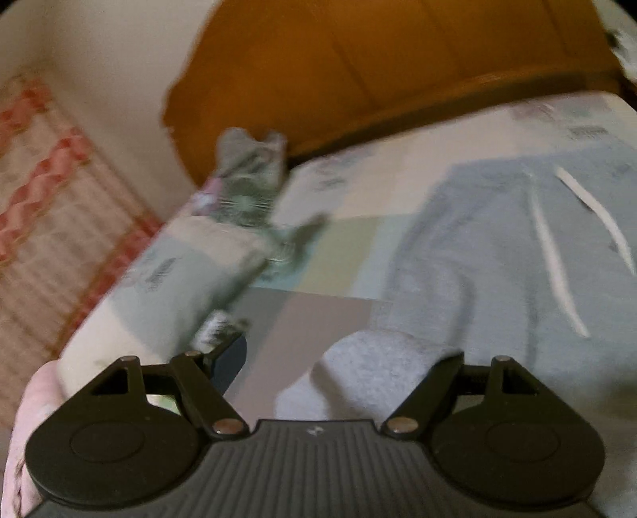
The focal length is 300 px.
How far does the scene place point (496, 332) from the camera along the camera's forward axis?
253 mm

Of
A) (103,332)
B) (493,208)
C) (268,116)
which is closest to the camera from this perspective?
(493,208)

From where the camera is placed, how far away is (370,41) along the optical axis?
1.733ft

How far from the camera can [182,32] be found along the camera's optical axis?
2.836 ft

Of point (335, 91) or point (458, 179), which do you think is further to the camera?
point (335, 91)

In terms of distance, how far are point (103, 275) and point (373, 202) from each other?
6.501ft

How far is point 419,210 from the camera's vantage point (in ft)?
1.471

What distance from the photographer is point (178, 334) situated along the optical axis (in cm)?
54.1

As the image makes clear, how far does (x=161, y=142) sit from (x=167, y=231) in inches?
51.04

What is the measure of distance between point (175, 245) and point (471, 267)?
23.39 inches

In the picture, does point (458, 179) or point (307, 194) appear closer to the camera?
point (458, 179)

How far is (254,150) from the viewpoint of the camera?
33.33 inches

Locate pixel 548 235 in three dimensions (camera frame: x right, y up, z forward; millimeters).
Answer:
(254, 37, 252)

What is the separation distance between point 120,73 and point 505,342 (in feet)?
6.663

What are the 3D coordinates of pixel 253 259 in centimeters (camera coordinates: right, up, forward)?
(-13.0, 2.2, 60.5)

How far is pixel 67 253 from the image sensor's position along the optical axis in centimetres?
151.6

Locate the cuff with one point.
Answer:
(378, 371)

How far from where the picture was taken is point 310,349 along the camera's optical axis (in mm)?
402
